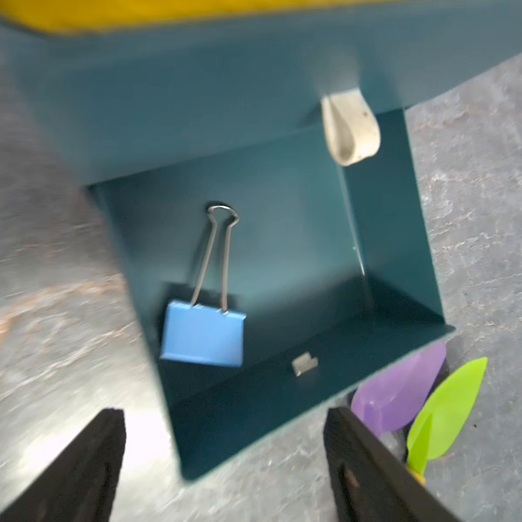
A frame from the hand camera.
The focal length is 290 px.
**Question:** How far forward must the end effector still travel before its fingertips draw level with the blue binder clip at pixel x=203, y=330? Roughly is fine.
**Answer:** about 8 centimeters

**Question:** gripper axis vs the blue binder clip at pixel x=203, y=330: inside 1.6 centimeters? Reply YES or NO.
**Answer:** NO

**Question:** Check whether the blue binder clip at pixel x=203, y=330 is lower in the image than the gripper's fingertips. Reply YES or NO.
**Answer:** NO

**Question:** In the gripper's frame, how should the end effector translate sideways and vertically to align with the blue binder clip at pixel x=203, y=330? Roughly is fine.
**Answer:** 1 centimeter to the left, then 3 centimeters down

